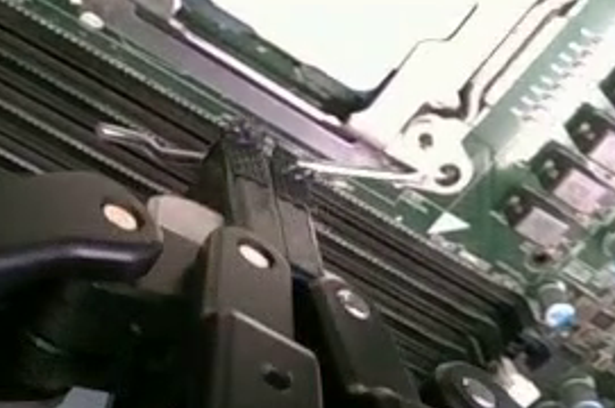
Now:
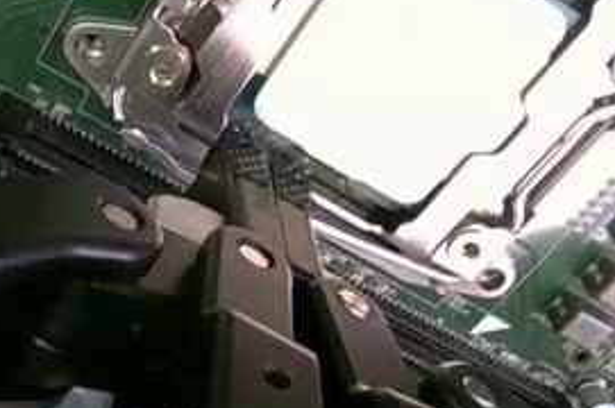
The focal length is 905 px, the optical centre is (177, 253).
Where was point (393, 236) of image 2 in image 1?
[348, 127]
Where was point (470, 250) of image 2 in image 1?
[425, 141]
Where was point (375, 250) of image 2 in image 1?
[330, 141]
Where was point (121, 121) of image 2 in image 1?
[77, 5]
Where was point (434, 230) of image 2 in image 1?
[389, 120]
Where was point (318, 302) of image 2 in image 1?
on the gripper
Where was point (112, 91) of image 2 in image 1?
out of view
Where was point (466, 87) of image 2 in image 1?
out of view
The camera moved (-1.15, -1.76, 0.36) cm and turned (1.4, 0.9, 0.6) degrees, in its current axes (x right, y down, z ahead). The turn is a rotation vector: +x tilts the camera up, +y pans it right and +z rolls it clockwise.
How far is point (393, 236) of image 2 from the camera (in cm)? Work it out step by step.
Same point in image 1: (348, 127)
Lens distortion: small
With the camera's turn undone = (348, 127) rotated by (-1.4, -0.9, -0.6) degrees = (332, 148)
Shift in y = 148 - 236 = -88 px
Pixels from centre = 148 - 253 = -105 px
Depth = (focal length * move down - pixels from centre * move ahead) / shift = (905 * (-1.76) - (-105) * 0.36) / (-88) = (-1592.8 - (-37.8)) / (-88) = -1555 / (-88) = 17.7 cm
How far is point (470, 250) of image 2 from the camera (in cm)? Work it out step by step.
Same point in image 1: (425, 141)
Lens distortion: small
With the camera's turn undone = (425, 141) rotated by (-1.4, -0.9, -0.6) degrees = (408, 161)
Shift in y = 161 - 250 = -89 px
Pixels from centre = 161 - 253 = -92 px
Depth = (focal length * move down - pixels from centre * move ahead) / shift = (905 * (-1.76) - (-92) * 0.36) / (-89) = (-1592.8 - (-33.12)) / (-89) = -1559.68 / (-89) = 17.5 cm
